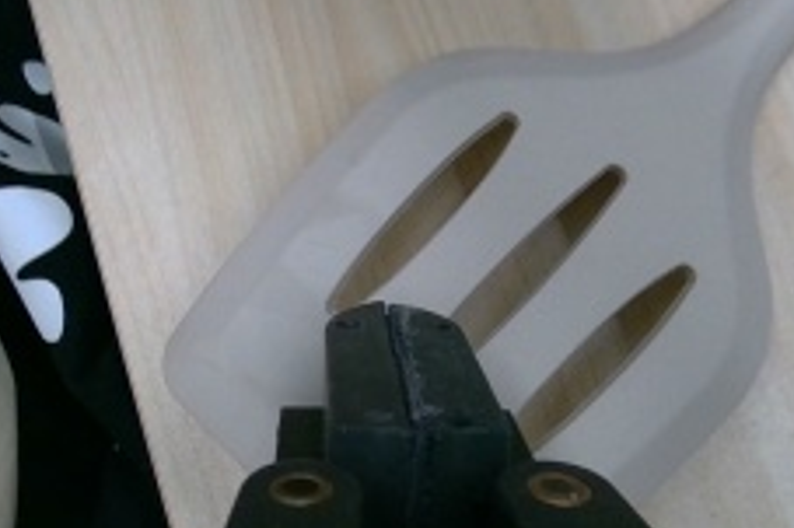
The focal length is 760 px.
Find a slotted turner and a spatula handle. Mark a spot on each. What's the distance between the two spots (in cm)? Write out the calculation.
Slotted turner: at (526, 197), depth ≈ 14.5 cm
Spatula handle: at (767, 15), depth ≈ 14.7 cm
Gap in the image plane ≈ 6.0 cm
Depth gap = 14.7 - 14.5 = 0.2 cm
Distance = sqrt(gap in the image plane^2 + depth gap^2) = sqrt(6.0^2 + 0.2^2) = 6.0 cm
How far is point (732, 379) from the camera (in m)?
0.14
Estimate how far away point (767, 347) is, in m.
0.14
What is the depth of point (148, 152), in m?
0.16
